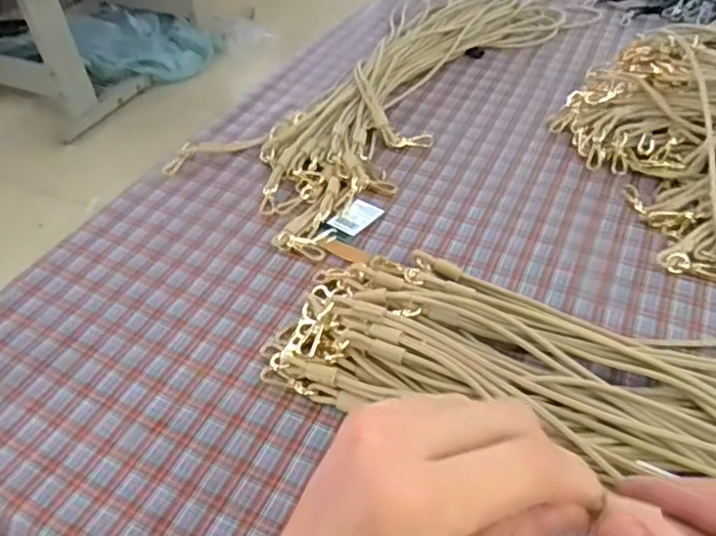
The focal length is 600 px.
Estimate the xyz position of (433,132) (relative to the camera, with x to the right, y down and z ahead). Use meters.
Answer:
(0.075, -0.135, 0.598)

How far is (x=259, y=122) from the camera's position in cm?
61.7

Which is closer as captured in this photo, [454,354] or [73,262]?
[454,354]

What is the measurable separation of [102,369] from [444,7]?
1.965 ft

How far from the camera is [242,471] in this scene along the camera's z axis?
13.72 inches

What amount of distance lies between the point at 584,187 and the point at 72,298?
0.430m

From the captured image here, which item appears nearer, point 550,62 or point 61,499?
point 61,499

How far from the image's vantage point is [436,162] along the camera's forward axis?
0.564 metres

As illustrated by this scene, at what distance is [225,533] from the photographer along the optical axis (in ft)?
1.069

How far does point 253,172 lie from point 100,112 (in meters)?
1.832

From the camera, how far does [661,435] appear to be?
329mm

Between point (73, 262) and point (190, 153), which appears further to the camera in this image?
point (190, 153)

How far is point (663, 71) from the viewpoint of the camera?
1.728 ft

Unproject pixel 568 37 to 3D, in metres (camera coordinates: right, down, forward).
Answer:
(0.257, -0.280, 0.732)

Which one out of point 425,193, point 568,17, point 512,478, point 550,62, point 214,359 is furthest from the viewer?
point 568,17

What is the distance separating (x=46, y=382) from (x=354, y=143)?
0.319 m

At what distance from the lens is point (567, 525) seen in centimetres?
21.1

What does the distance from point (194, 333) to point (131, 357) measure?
0.145 feet

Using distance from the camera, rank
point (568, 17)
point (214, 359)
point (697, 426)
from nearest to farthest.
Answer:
1. point (697, 426)
2. point (214, 359)
3. point (568, 17)

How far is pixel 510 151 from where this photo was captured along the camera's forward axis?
57.4 cm

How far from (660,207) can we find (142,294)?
414mm

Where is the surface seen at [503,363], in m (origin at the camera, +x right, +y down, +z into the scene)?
(0.087, 0.057, 0.358)

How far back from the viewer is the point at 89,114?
2.114 metres
